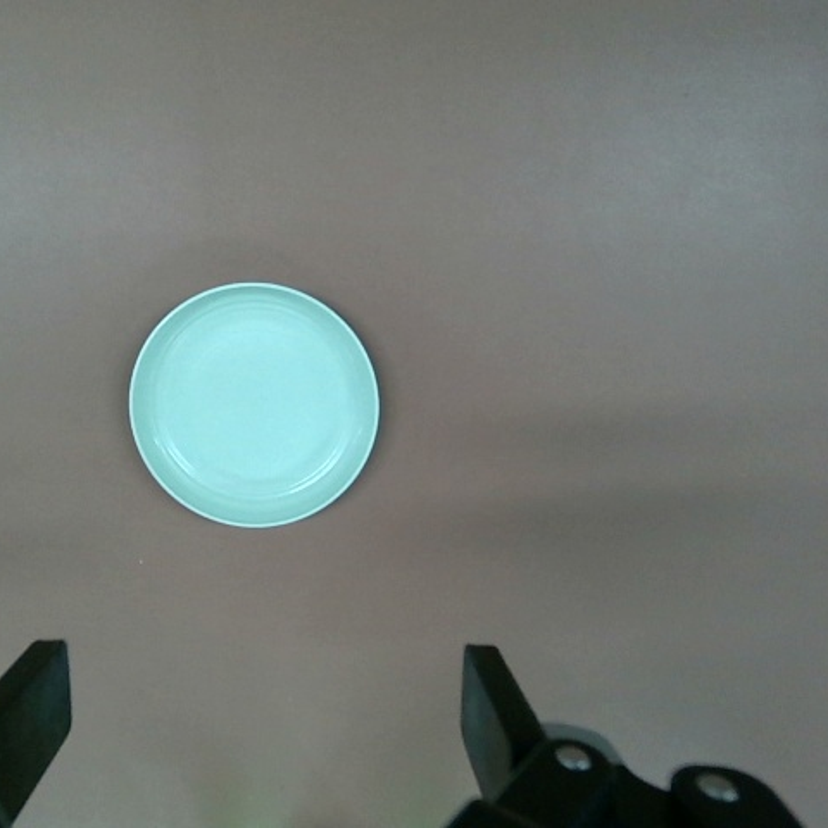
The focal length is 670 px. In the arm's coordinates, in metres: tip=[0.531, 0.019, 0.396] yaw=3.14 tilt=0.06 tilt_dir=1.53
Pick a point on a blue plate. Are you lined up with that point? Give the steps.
Blue plate: pixel (252, 392)
Spot straight below the gripper: (299, 403)
Gap right in the image ≈ -0.038 m
Gap up in the image ≈ 0.010 m
Image right, in the arm's axes = (cos(yaw), sin(yaw)) = (cos(3.14), sin(3.14)) = (-1.000, 0.002)
Image up, in the arm's axes = (-sin(yaw), cos(yaw)) = (-0.002, -1.000)
Move = gap right × image right + gap up × image up = -0.038 × (-1.000, 0.002) + 0.010 × (-0.002, -1.000) = (0.038, -0.010) m
Goal = tip + move = (0.531, 0.019) + (0.038, -0.010) = (0.569, 0.009) m
Distance to move = √(0.038² + (-0.010)²) = 0.039 m
Lined up (within 0.02 m)? 0.039 ≥ 0.02, so no
